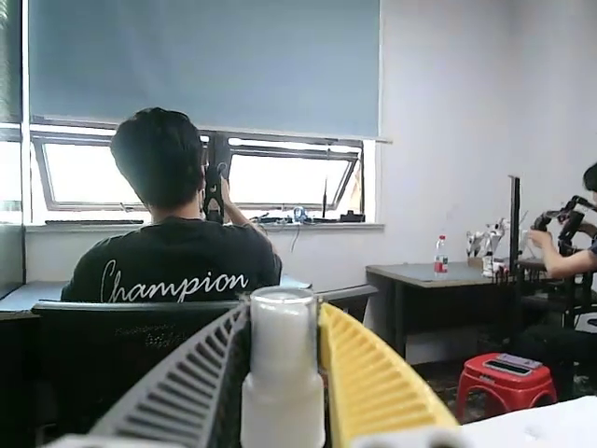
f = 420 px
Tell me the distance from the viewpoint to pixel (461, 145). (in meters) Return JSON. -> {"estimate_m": 2.628}
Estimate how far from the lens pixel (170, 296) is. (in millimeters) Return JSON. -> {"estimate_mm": 807}
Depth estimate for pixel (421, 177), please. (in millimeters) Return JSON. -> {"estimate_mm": 2551}
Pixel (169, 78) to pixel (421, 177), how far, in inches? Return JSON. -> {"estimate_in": 59.7}
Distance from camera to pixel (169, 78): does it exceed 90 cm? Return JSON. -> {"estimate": true}
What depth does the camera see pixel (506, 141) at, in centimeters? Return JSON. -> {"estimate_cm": 272.4}
